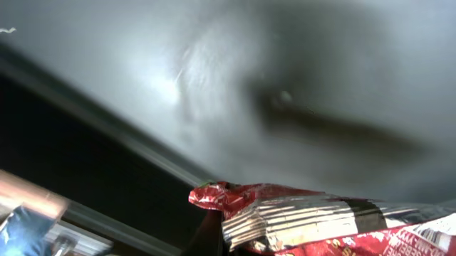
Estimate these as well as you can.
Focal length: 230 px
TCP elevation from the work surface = 4 centimetres
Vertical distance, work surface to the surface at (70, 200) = 4 centimetres
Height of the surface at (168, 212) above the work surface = 2 centimetres
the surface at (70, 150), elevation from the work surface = 2 centimetres
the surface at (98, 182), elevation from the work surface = 3 centimetres
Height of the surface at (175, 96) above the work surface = 0 centimetres
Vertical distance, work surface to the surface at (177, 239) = 3 centimetres
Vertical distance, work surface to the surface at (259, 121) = 0 centimetres
